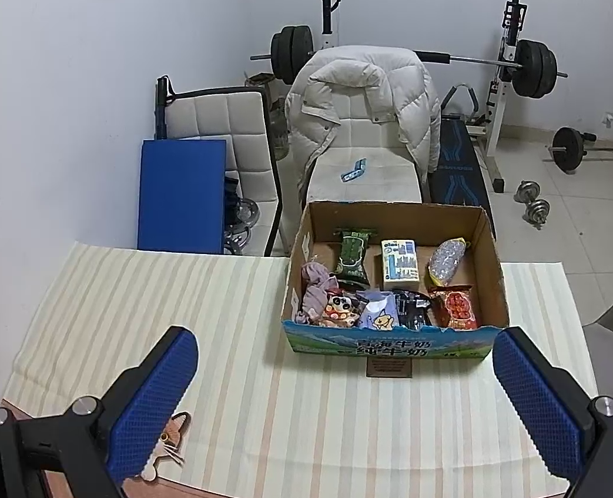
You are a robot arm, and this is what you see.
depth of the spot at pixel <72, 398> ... 536 mm.
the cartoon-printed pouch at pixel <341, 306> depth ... 565 mm.
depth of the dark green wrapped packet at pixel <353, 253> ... 629 mm.
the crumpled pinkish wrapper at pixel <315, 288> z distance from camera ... 590 mm.
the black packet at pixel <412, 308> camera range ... 571 mm.
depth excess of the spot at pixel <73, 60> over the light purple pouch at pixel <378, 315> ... 93 mm.
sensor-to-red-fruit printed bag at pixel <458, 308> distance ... 545 mm.
